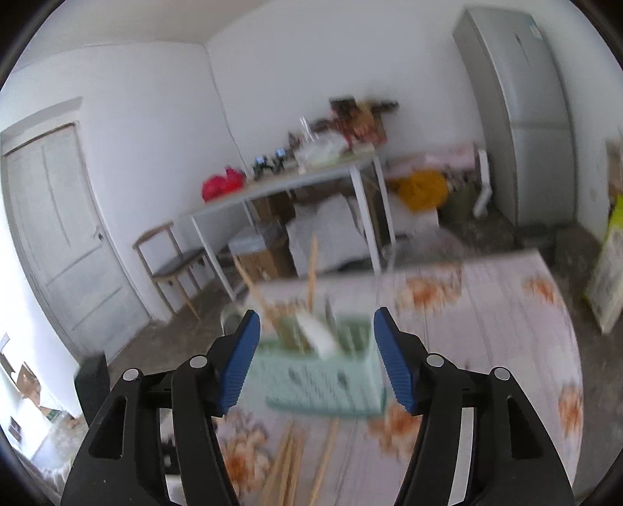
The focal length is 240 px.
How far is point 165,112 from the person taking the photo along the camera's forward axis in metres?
1.670

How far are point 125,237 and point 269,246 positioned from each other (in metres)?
1.174

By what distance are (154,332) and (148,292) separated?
331 mm

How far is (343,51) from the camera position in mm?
1532

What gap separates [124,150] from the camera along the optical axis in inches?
54.61

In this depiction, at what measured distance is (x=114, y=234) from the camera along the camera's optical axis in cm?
136.2

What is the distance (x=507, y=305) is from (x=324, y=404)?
0.356 meters

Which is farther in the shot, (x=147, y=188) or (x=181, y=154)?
(x=181, y=154)

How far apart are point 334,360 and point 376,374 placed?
0.059 m

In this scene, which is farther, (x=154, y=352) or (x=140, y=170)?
(x=140, y=170)

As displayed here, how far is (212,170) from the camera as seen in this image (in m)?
2.196

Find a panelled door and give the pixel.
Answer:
[58,234]

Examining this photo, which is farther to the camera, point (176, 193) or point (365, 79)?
point (176, 193)

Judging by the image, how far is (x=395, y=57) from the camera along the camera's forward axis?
55.36 inches

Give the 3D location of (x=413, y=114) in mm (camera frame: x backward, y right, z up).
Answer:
(-1624, 833, 1153)

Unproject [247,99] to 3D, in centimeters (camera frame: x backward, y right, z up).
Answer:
(-211.0, -68.7, 162.3)

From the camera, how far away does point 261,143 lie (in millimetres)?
2308

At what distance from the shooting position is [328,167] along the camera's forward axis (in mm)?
907
